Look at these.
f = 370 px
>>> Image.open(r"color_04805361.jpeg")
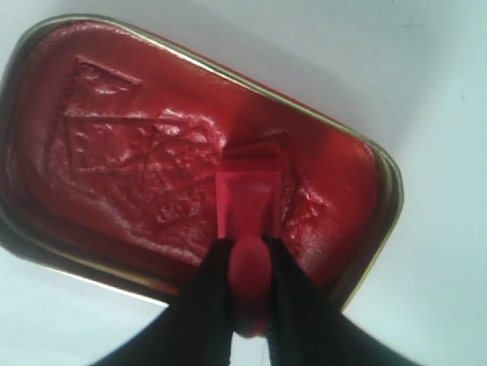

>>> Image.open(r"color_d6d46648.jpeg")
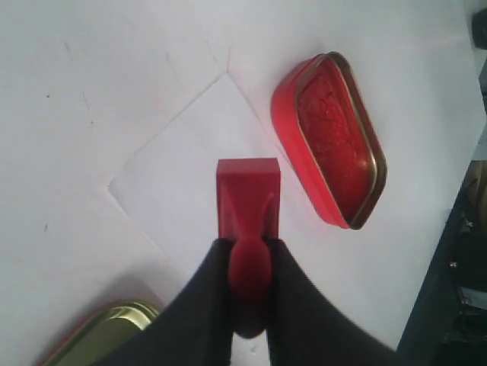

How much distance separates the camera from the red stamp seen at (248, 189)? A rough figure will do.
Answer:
Approximately 0.11 m.
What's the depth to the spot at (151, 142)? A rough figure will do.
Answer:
The spot at (151, 142) sits about 0.20 m away.
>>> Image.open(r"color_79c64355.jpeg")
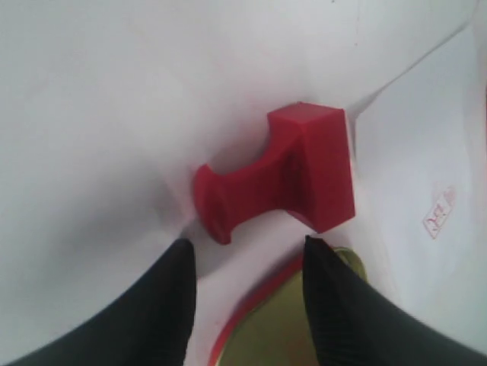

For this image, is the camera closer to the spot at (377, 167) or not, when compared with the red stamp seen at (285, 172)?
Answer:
No
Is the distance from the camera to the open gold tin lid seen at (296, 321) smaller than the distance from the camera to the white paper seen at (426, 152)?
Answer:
Yes
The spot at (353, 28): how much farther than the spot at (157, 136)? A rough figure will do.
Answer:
by 0.03 m
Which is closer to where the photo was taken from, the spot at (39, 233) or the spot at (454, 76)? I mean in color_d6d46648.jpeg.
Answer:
the spot at (39, 233)
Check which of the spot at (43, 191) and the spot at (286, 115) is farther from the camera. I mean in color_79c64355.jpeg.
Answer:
It would be the spot at (286, 115).
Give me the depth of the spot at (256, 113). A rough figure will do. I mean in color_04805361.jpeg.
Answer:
The camera is 0.13 m from the spot at (256, 113).
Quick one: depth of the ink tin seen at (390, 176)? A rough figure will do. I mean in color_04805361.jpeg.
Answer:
It's 0.14 m away.
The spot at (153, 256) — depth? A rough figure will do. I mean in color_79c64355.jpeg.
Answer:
Around 0.12 m.
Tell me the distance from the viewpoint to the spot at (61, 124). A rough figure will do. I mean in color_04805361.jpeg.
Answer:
Estimated at 0.13 m.
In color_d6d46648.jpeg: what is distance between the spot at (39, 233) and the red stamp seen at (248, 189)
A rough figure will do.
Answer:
Around 0.10 m.
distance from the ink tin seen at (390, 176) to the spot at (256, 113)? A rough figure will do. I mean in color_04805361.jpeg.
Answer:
The distance is about 0.06 m.
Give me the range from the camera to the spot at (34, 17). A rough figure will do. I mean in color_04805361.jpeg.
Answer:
That's 0.13 m.
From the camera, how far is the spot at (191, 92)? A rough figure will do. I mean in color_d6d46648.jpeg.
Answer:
Its depth is about 0.21 m.
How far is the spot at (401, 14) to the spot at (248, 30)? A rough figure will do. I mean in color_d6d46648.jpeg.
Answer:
Roughly 0.25 m.
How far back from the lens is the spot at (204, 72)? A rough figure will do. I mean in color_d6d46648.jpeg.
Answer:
It's about 0.22 m away.
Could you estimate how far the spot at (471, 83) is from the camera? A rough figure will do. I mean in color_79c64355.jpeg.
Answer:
Its depth is about 0.21 m.
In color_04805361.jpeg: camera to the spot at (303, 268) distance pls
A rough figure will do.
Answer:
The spot at (303, 268) sits about 0.15 m away.
